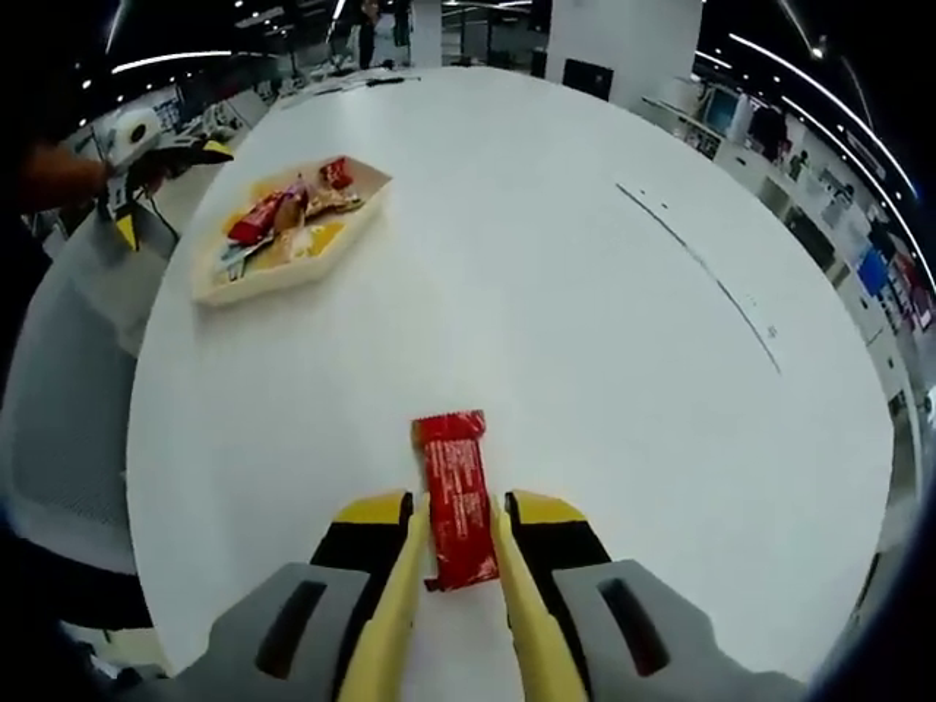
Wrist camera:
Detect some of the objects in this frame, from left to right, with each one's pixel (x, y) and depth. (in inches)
1. red snack packet: [258, 223], 8.5 in
2. red snack packet: [335, 174], 10.7 in
3. white snack tray: [370, 183], 10.1 in
4. red snack packet: [459, 503], 5.2 in

